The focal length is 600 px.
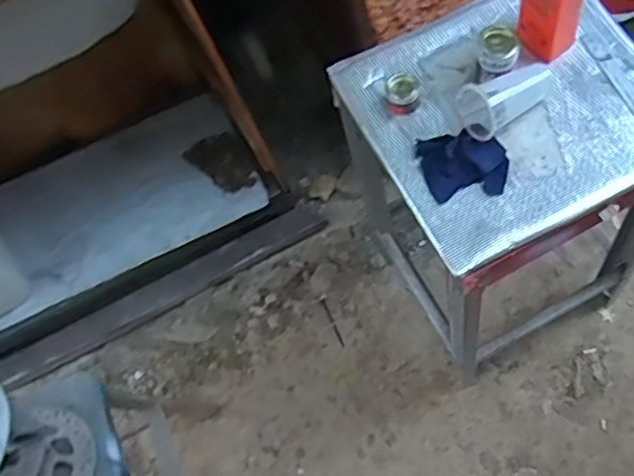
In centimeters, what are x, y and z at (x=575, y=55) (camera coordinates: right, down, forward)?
(46.0, -32.3, 103.6)

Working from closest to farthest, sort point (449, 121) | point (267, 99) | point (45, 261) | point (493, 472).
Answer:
point (449, 121)
point (493, 472)
point (45, 261)
point (267, 99)

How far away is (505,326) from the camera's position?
155.5cm

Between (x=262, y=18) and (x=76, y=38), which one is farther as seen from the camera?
(x=262, y=18)

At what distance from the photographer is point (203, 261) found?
5.813 feet

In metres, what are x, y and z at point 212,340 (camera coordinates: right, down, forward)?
(-0.285, 0.298, 1.766)

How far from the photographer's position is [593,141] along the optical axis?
0.960 m

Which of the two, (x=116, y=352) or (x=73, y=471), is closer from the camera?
(x=73, y=471)

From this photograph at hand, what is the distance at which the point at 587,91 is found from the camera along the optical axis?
1008 millimetres

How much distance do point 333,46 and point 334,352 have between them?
837 mm

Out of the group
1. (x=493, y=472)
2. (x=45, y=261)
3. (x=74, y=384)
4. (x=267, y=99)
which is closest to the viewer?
(x=74, y=384)

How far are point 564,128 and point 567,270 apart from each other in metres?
0.760

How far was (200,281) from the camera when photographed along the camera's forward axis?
177.3 centimetres

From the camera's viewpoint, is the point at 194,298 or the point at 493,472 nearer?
the point at 493,472

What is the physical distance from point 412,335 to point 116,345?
82.3cm

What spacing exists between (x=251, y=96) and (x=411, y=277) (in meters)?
0.798

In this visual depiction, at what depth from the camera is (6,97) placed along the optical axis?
5.425ft

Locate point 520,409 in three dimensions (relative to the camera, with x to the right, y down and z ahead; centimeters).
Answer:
(53.0, 44.7, 145.1)

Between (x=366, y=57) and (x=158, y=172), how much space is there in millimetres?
858

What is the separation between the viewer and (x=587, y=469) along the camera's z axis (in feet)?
4.405

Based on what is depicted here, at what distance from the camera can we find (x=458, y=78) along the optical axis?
1.081 metres

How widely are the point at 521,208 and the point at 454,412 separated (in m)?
0.807

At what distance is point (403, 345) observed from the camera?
1649mm
